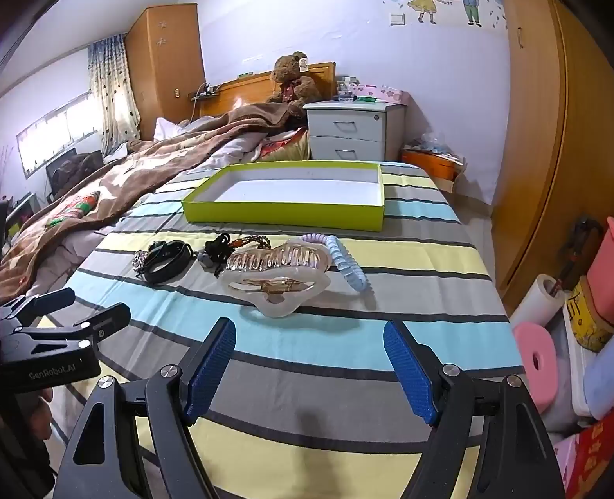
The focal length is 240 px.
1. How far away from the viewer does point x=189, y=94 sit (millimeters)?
It's 1783mm away.
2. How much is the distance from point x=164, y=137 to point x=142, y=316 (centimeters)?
They're about 208.3cm apart.
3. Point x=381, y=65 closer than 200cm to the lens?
yep
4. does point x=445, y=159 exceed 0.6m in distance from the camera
yep
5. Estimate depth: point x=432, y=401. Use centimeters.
The depth is 5.8cm.
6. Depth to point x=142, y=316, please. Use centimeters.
Roughly 19.5cm.
